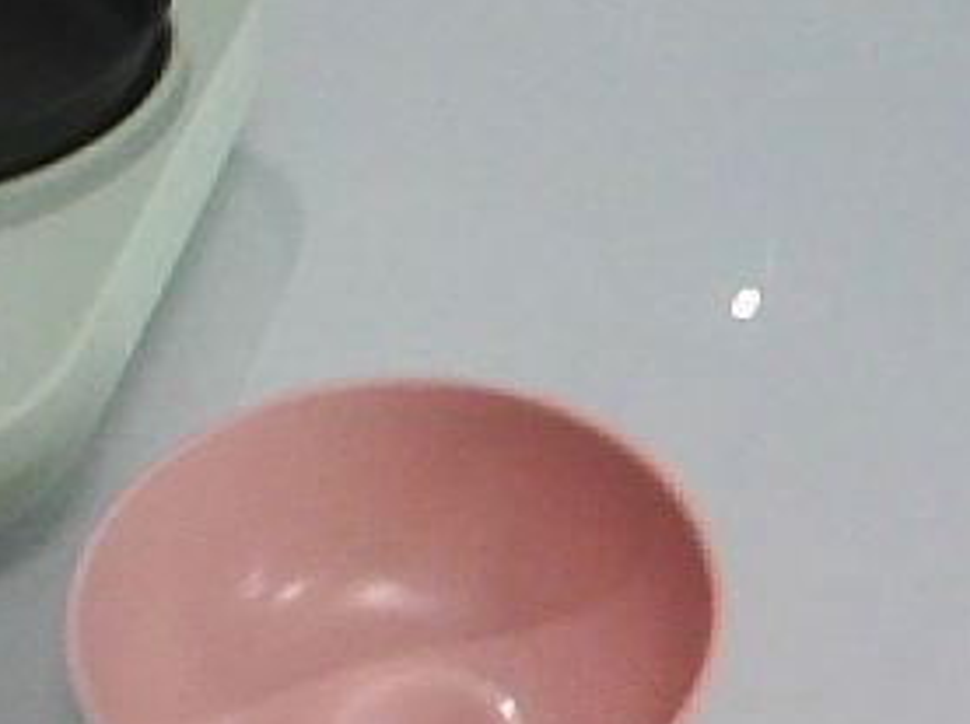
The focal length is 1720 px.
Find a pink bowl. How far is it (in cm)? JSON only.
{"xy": [397, 613], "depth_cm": 40.3}
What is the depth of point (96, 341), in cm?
41.9
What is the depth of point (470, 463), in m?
0.400
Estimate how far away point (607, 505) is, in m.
0.398
